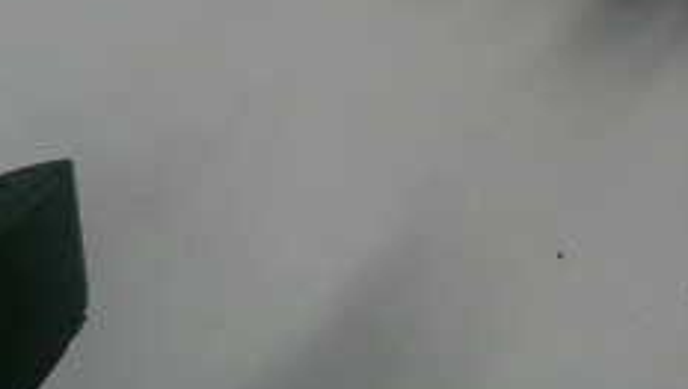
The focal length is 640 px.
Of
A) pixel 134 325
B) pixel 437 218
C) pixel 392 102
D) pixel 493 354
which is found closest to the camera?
pixel 134 325

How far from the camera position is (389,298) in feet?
0.602

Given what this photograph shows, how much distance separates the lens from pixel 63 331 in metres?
0.082

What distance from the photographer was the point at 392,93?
230 mm

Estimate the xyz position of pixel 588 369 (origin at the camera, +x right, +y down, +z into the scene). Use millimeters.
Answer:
(70, 50, 190)

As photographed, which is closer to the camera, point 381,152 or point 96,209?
point 96,209

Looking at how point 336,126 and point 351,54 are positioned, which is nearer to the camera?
point 336,126

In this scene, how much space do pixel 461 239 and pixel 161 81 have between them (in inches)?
4.21

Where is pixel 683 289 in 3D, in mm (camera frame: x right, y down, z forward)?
(112, 31, 218)

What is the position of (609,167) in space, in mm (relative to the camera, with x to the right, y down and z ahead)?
(99, -10, 241)

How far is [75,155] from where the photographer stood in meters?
0.179

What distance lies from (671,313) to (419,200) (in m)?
0.089

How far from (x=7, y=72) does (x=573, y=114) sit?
0.203 meters

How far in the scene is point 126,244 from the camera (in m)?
0.169

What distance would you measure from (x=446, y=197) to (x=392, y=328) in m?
0.051

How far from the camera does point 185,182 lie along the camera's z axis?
0.184 m

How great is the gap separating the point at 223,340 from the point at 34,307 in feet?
0.296

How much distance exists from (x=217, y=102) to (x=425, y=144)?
0.071 meters

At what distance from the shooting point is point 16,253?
0.237ft

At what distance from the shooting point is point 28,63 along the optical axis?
0.625 feet

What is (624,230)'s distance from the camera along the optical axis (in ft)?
0.740

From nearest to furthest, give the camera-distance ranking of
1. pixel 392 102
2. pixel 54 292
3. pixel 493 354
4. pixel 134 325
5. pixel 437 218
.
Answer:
pixel 54 292
pixel 134 325
pixel 493 354
pixel 437 218
pixel 392 102

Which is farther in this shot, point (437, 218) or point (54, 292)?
point (437, 218)
